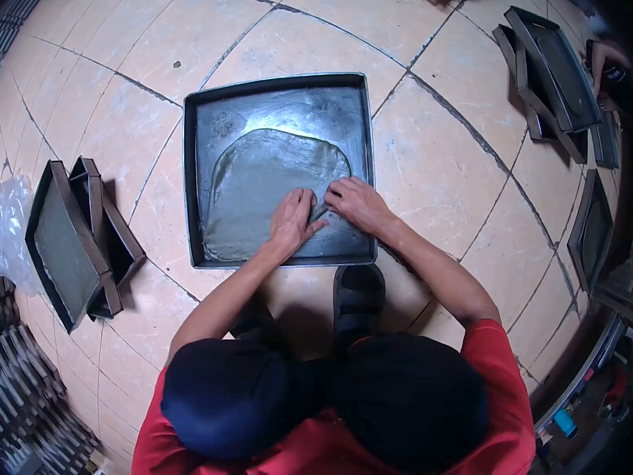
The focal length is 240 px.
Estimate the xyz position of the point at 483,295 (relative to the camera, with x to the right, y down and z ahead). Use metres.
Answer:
(0.278, 0.093, 0.323)

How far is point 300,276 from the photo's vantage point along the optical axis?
1.849 feet

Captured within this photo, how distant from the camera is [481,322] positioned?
0.927 feet

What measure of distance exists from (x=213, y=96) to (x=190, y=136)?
0.108m

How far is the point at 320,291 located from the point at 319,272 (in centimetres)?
4.5

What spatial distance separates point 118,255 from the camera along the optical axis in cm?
49.1

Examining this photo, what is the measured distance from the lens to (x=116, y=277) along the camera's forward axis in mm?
505

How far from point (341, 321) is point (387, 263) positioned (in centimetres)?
17.2

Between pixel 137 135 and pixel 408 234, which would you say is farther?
pixel 137 135

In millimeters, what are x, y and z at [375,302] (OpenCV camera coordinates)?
(136, 147, 531)

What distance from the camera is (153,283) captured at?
0.578 m

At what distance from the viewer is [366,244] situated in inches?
21.71

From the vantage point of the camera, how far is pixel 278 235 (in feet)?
1.467

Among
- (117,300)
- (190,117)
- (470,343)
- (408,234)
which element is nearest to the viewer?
(470,343)

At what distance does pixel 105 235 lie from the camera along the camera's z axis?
1.532ft

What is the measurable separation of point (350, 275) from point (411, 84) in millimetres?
491

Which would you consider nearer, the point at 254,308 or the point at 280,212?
the point at 280,212

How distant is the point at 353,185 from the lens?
449mm

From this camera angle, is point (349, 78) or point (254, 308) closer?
point (349, 78)

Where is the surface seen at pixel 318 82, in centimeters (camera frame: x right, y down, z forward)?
(1.0, -34.9, 47.0)

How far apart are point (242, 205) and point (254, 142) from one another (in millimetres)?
145

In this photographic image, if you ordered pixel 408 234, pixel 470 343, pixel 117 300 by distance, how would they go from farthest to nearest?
pixel 117 300 > pixel 408 234 > pixel 470 343

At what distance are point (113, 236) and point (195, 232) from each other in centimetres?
25.3
